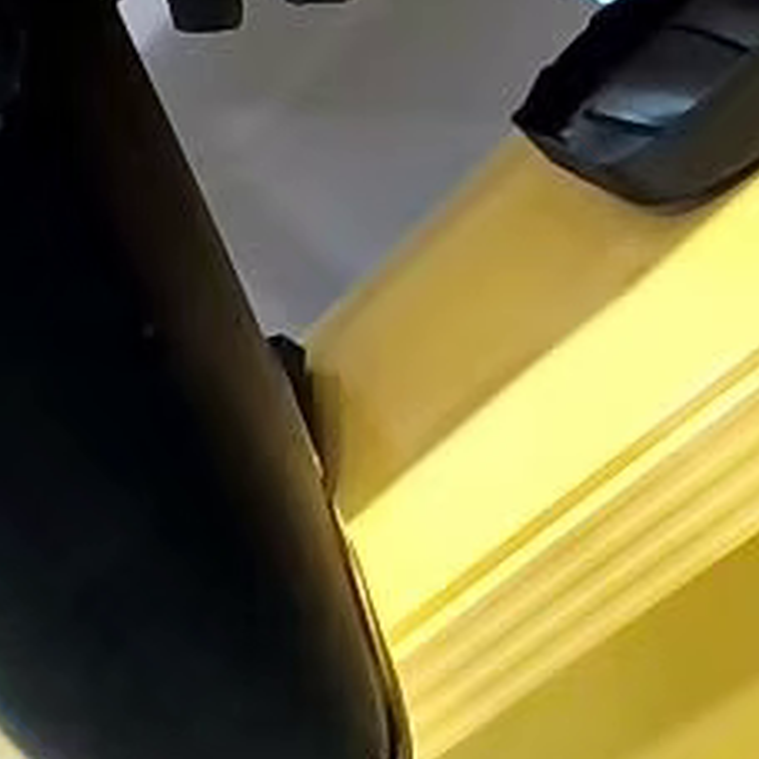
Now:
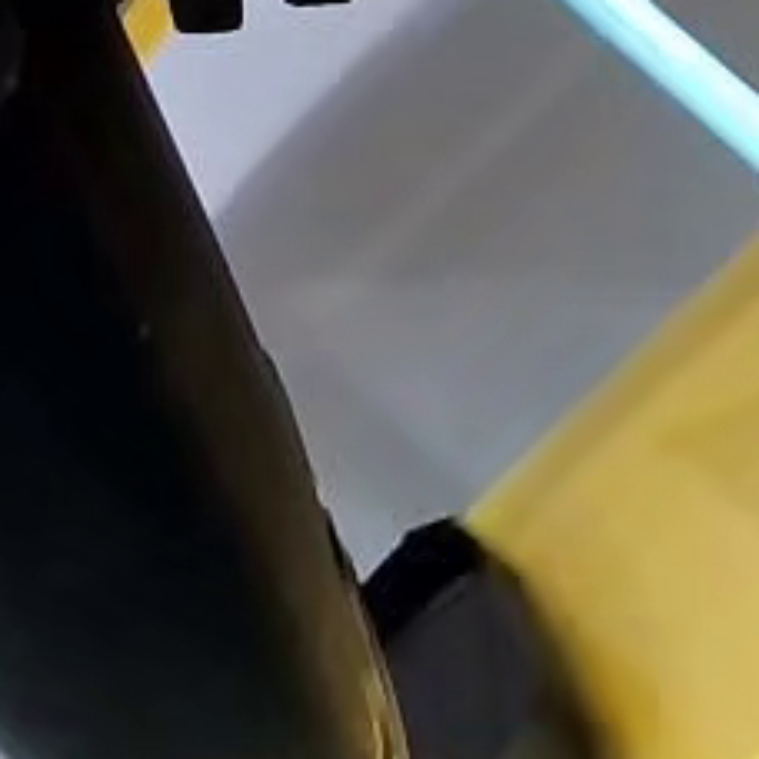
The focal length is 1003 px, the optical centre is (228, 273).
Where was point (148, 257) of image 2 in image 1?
on the gripper
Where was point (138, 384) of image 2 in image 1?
on the gripper
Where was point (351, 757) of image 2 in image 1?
on the gripper
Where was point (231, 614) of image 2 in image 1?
on the gripper
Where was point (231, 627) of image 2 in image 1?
on the gripper
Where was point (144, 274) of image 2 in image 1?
on the gripper
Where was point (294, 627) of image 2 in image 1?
on the gripper
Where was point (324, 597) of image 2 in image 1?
on the gripper
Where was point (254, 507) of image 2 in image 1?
on the gripper
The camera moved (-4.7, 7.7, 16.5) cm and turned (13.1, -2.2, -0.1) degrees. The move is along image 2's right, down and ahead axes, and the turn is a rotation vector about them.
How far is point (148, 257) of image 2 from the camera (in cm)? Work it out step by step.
Same point in image 1: it moves with the camera, so can't triangulate
Depth by eye ≈ 6.2 cm
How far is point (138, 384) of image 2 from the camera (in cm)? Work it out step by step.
Same point in image 1: it moves with the camera, so can't triangulate
Depth by eye ≈ 6.2 cm
